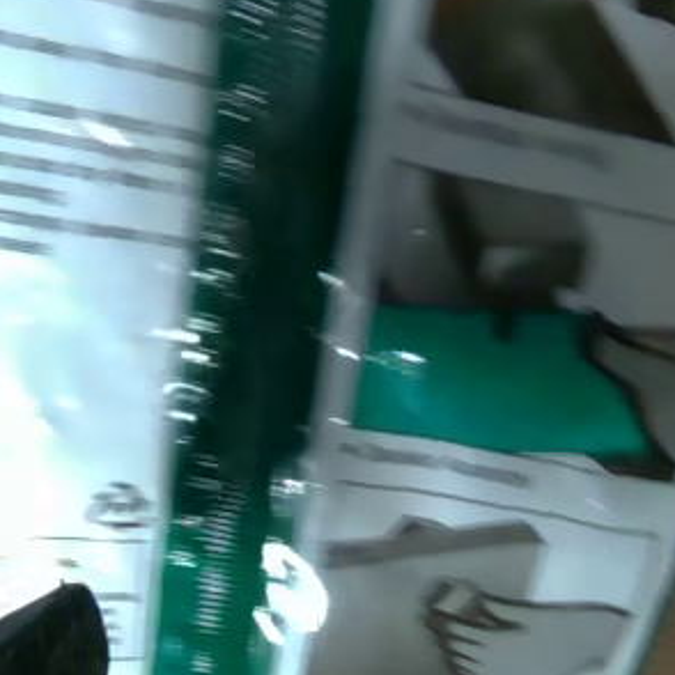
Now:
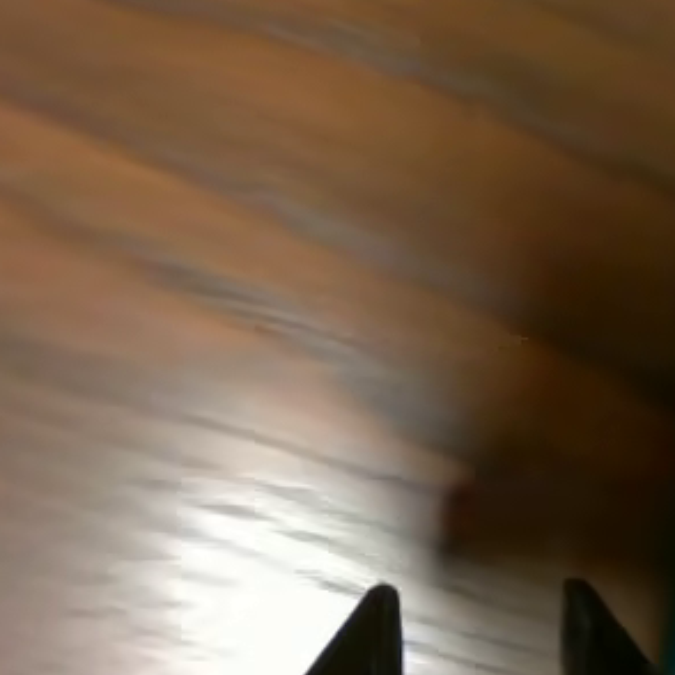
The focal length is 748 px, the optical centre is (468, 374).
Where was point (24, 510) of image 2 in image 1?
out of view
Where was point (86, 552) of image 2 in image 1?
out of view
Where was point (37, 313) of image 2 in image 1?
out of view
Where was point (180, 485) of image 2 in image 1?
out of view
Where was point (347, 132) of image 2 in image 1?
out of view
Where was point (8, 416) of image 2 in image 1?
out of view
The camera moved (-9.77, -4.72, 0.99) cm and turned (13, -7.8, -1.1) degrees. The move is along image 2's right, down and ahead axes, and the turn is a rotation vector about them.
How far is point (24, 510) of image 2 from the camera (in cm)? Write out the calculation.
In image 1: out of view, so can't triangulate
Depth ≈ 11.2 cm
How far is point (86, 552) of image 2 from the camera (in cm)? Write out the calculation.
In image 1: out of view, so can't triangulate
Depth ≈ 11.3 cm
